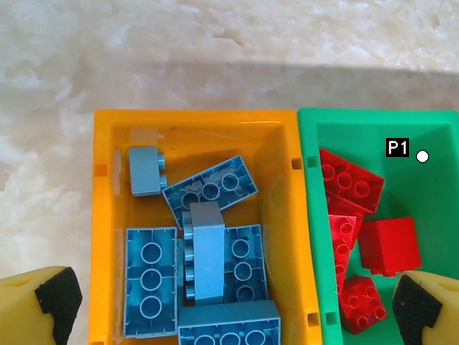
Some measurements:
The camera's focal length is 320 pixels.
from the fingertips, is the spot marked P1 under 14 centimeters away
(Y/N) N
